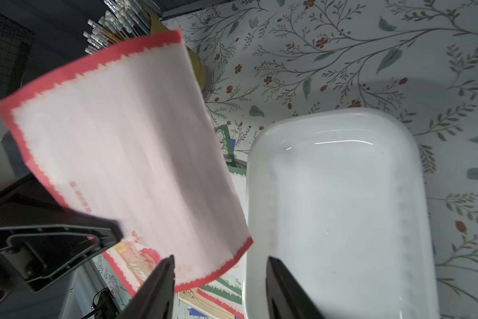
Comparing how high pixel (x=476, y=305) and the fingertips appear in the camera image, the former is lower.
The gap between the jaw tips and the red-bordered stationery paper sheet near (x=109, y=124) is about 93 mm.
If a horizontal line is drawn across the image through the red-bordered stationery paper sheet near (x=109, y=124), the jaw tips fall below it.
